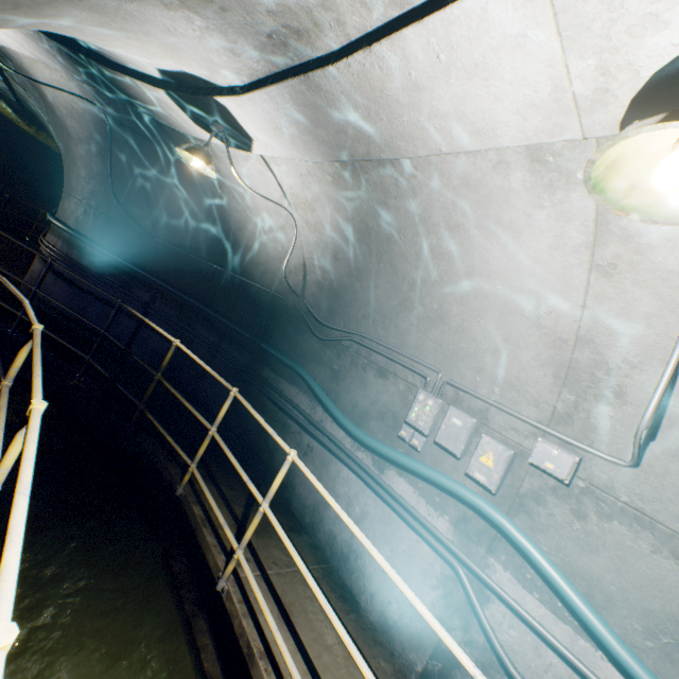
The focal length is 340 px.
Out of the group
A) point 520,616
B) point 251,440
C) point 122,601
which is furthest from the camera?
point 251,440

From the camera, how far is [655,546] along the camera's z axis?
7.38ft

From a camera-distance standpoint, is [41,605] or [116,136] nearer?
[41,605]

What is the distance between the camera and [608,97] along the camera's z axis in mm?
1450

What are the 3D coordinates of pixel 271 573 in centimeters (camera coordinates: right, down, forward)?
(-66, 225, 327)

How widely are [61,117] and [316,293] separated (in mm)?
5918

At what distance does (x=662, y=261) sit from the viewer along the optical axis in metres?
1.94

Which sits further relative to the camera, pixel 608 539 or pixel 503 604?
pixel 503 604

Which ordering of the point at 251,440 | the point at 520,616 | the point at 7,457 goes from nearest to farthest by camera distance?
the point at 7,457 < the point at 520,616 < the point at 251,440

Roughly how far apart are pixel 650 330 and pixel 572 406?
79cm

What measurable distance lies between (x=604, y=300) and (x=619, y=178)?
1.32 m

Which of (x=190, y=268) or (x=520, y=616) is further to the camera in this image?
(x=190, y=268)

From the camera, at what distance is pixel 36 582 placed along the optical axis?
311cm

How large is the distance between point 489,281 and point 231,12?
103 inches

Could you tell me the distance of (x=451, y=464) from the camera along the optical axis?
3361mm

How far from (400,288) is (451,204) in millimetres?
1208

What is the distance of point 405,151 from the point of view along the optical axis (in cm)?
251

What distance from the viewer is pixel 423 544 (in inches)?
130

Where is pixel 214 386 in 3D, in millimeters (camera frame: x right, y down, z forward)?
(-2157, 817, 5875)

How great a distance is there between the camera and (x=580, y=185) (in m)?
2.00

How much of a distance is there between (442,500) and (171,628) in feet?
9.33

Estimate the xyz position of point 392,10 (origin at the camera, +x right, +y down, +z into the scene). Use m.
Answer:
(0.26, -1.64, 1.69)

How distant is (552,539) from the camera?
2.65 metres
